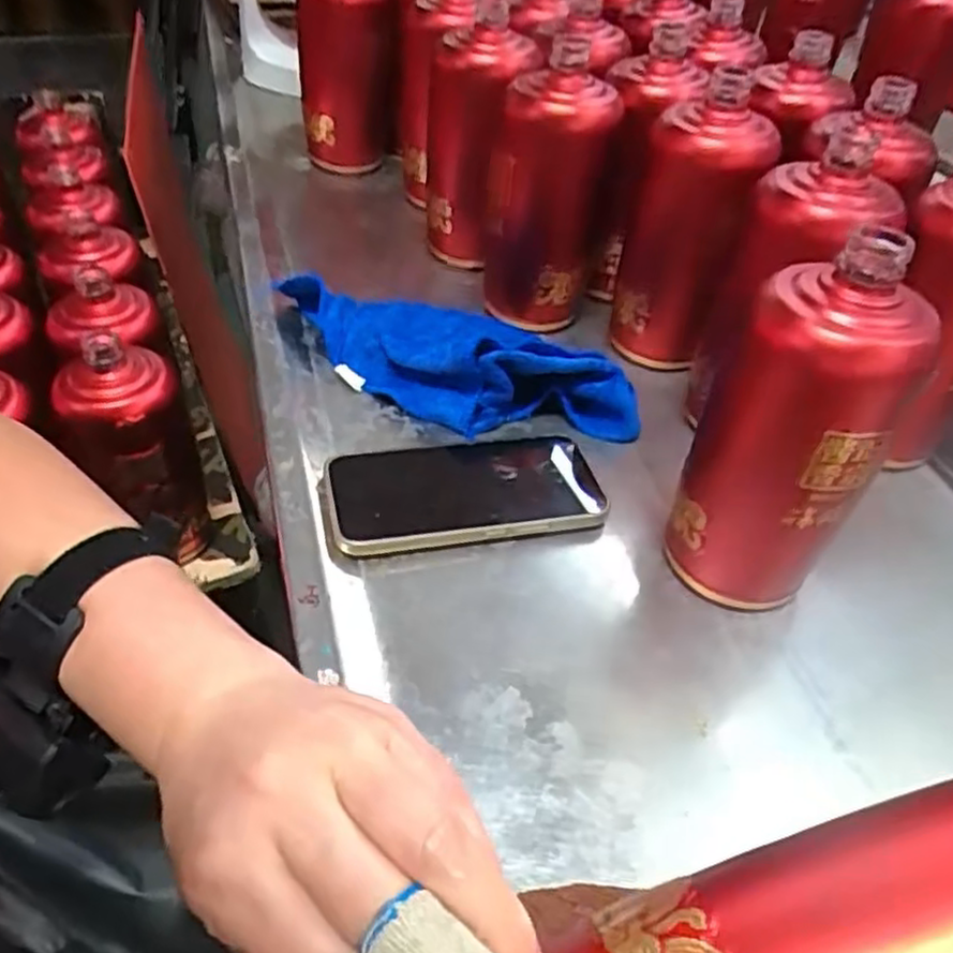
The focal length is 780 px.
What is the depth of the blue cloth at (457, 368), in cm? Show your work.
Edges: (275, 288), (638, 405)
Physical size across the line of sight ≈ 25.8 cm
Apparent size = √((638 - 275)² + (405 - 288)²) = 381 px
Distance = focal length · physical size / apparent size = 780 · 25.8 / 381 = 52.8 cm
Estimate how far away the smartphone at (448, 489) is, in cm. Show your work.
Edges: (327, 511), (596, 477)
Physical size across the line of sight ≈ 15.8 cm
Apparent size = √((596 - 327)² + (511 - 477)²) = 271 px
Distance = focal length · physical size / apparent size = 780 · 15.8 / 271 = 45.5 cm
